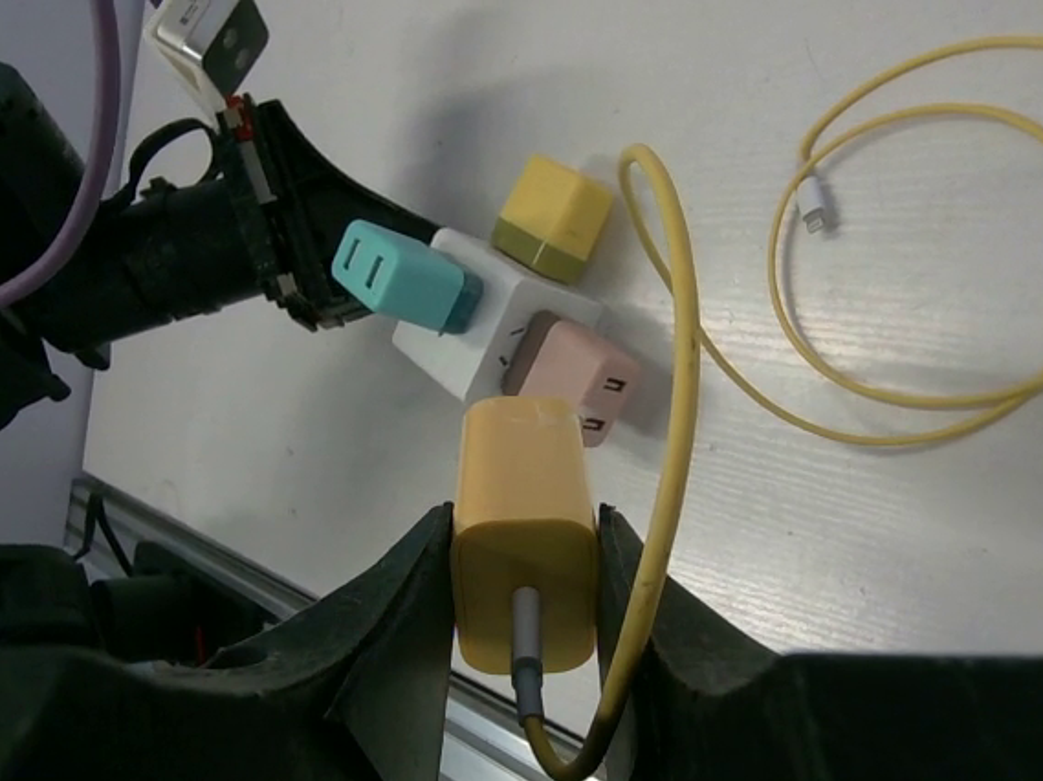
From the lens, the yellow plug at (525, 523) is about 4.9 in away.
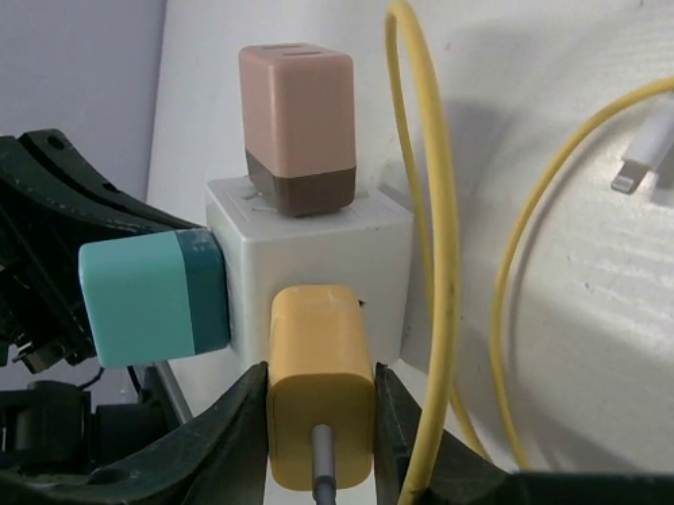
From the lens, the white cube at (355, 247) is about 6.4 in away.
